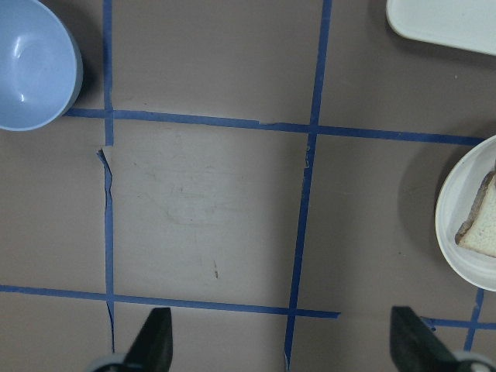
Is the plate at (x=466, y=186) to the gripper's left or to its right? right
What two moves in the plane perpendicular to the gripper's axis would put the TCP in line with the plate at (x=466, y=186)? 24.3 cm to the right, then 2.8 cm up
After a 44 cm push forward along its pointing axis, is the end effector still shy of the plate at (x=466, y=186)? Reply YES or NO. NO
